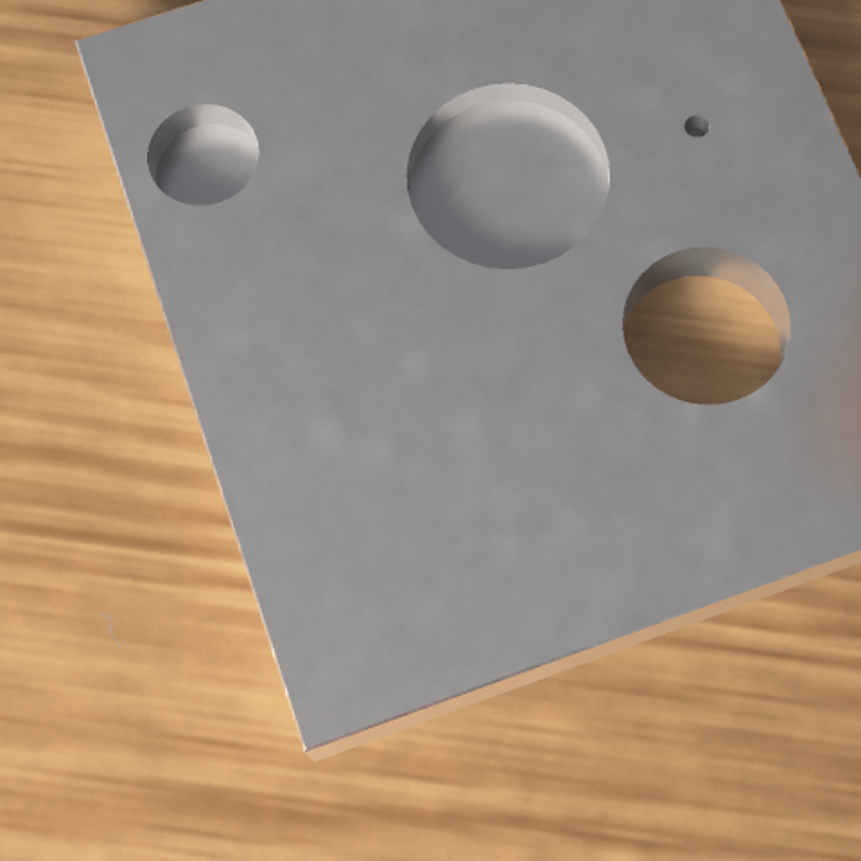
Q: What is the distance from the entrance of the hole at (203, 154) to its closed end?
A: approximately 0.3 in
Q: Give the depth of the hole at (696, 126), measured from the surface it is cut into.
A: approximately 0.2 in
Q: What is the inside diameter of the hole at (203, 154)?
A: approximately 0.9 in
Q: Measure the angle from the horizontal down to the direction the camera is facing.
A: approximately 73 degrees
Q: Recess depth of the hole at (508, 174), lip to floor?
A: approximately 0.3 in
